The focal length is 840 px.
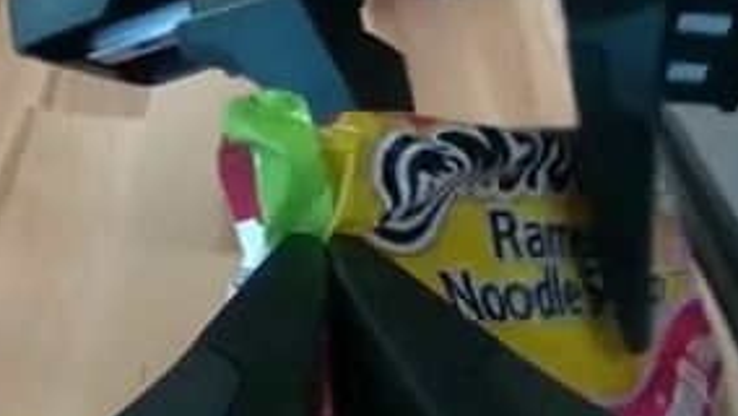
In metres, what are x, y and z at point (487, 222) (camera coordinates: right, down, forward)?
(0.017, 0.002, 0.131)

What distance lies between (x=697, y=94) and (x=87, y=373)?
1.893 ft

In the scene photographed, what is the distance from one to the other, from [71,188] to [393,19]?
0.17 meters

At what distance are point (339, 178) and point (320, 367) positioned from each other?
42mm

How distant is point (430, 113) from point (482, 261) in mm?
201

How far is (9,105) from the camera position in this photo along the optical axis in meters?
0.29

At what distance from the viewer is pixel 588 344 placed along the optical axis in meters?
0.14

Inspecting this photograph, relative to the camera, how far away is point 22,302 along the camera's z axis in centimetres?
23.1

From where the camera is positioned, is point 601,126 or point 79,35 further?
point 79,35

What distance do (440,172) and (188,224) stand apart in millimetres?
154

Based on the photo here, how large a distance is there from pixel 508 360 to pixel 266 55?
9.6 centimetres

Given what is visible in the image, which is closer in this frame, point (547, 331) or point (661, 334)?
point (547, 331)

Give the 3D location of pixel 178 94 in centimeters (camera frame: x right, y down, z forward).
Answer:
(-7.3, -4.3, 31.1)

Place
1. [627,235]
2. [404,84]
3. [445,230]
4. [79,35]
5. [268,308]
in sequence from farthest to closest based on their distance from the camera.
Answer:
[404,84]
[79,35]
[627,235]
[445,230]
[268,308]

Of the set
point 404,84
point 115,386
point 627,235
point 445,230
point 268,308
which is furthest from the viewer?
point 115,386

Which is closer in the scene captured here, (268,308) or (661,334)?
(268,308)

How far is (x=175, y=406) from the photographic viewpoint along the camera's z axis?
2.47 inches

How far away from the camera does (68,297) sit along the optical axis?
23.5 centimetres

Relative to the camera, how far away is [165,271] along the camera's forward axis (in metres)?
0.25

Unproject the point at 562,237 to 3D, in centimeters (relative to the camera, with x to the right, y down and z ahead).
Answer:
(3.1, 0.4, 14.3)

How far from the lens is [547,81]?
0.35 m

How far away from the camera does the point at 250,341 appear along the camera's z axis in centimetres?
7.4

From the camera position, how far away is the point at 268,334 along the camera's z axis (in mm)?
76
